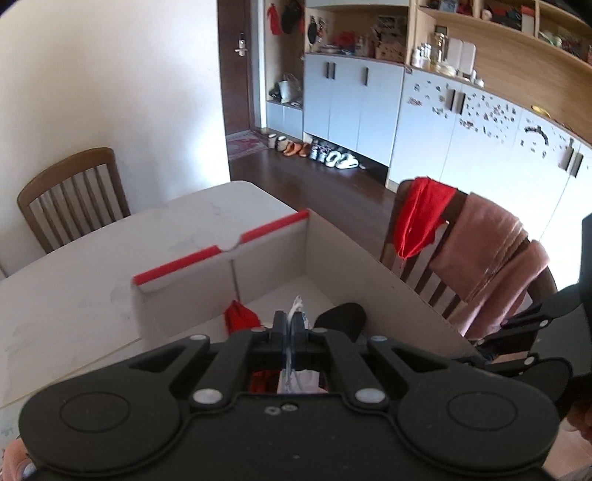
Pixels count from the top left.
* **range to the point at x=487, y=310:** 46.8 centimeters
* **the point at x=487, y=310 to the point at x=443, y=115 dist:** 143.4 centimeters
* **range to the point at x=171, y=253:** 40.8 centimeters
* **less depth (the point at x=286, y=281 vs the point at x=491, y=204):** the point at x=286, y=281
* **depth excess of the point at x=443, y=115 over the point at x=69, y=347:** 111.0 centimeters
